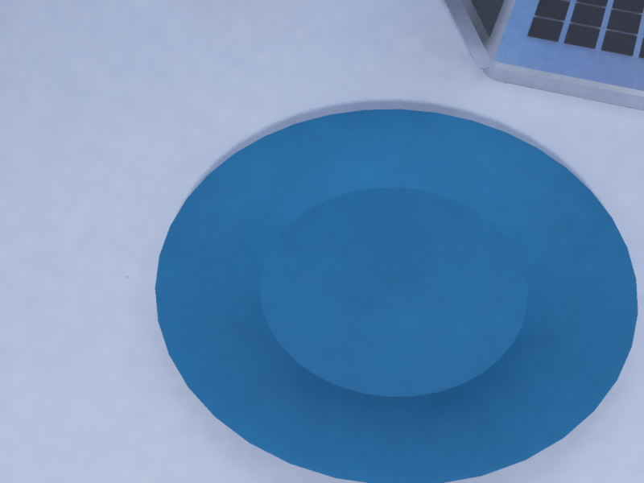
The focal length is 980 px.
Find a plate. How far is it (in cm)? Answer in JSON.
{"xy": [396, 297], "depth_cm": 41.1}
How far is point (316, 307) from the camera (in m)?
0.409
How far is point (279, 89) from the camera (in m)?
0.507
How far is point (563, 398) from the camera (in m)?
0.368
